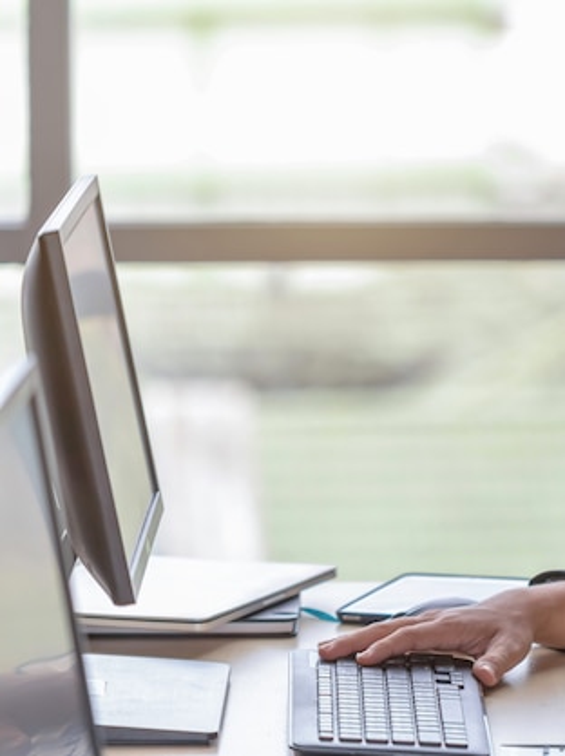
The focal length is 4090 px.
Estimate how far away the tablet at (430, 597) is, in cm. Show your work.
Edge pixels: (336, 616), (527, 579)
Real size ≈ 15.7 cm
Size in pixels = √((527 - 336)² + (616 - 579)²) = 195 px
Depth = focal length · real size / size in pixels = 4090 · 15.7 / 195 = 329.3 cm
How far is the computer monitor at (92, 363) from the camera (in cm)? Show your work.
Edge pixels: (51, 212), (129, 603)
Real size ≈ 27.9 cm
Size in pixels = √((129 - 51)² + (603 - 212)²) = 399 px
Depth = focal length · real size / size in pixels = 4090 · 27.9 / 399 = 286.0 cm
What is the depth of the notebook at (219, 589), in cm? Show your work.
Edge pixels: (70, 576), (334, 576)
Real size ≈ 20.9 cm
Size in pixels = 334 - 70 = 264 px
Depth = focal length · real size / size in pixels = 4090 · 20.9 / 264 = 323.8 cm
